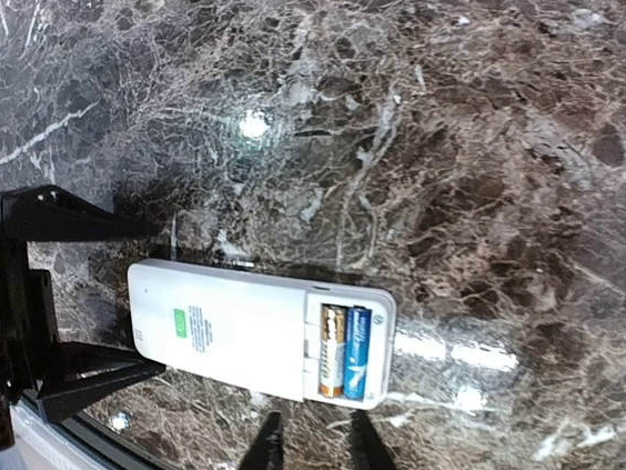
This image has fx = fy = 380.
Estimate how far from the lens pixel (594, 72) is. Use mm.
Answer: 116mm
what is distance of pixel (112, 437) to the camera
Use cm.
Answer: 24.8cm
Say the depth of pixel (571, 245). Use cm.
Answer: 13.0cm
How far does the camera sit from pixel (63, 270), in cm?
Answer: 23.4cm
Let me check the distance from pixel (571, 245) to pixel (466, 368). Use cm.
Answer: 6.9cm
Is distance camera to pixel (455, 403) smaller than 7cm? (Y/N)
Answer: N
